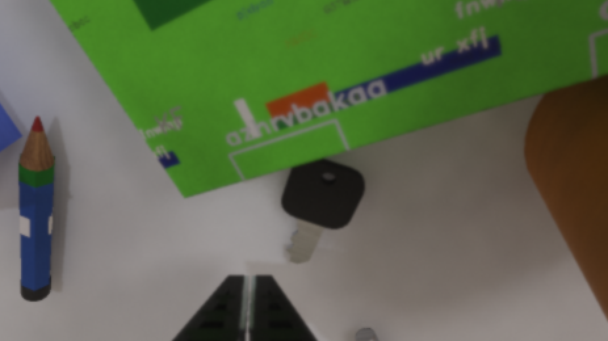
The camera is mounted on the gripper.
What's the distance to the box at pixel (319, 30) from the camera position?
=> 0.067 metres.
how far is the pencil at pixel (36, 213) off the gripper line vertically in the hand cam
=> Around 0.001 metres up, I think.
In the wrist camera image, what side-to-side and up-down translation aligns the tool tip with the box at pixel (319, 30)?
=> Just 0.013 metres right and 0.061 metres up.
How far away from the fingertips is the key at pixel (319, 202)?
=> 0.029 metres from the fingertips.
My fingers vs the pencil at pixel (36, 213): how far apart, left to right?
=> 0.070 metres left, more or less.
how far to strafe and how far to raise or lower to aim at the surface at (372, 164)
=> The offset is 0.032 metres right and 0.025 metres up.
